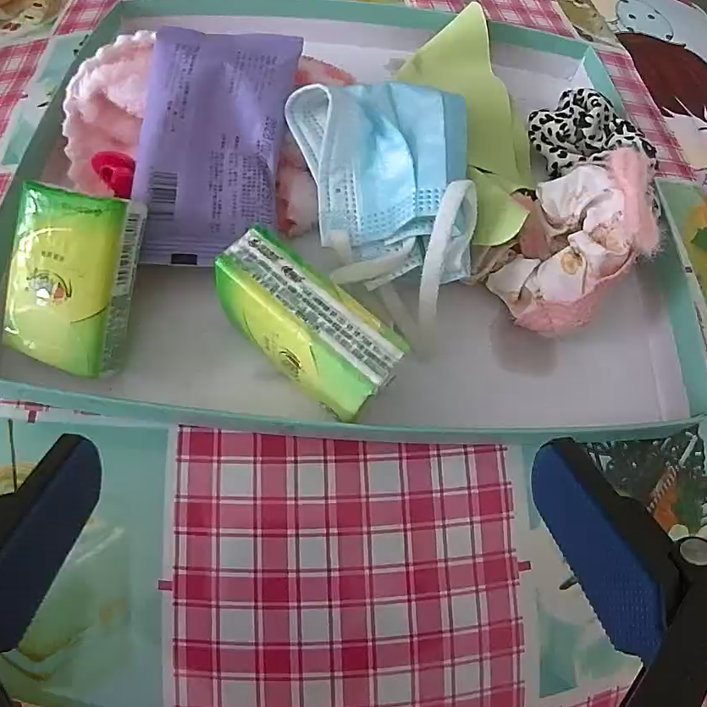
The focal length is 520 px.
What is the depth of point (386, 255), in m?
0.180
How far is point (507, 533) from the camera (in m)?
0.166
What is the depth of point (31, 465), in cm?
17.1
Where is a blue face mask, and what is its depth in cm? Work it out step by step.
Location: (384, 150)
Opposite edges: (319, 191), (465, 178)
Span in pixels = √((465 − 319)² + (191 − 178)²) = 147 px
True span ≈ 5.5 cm
Distance = focal length × true span ÷ span in pixels = 520 × 5.5 ÷ 147 = 19.5 cm
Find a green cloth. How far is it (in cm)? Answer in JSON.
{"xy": [455, 58], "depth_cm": 25.6}
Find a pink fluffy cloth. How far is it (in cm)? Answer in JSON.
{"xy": [107, 89], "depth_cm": 20.6}
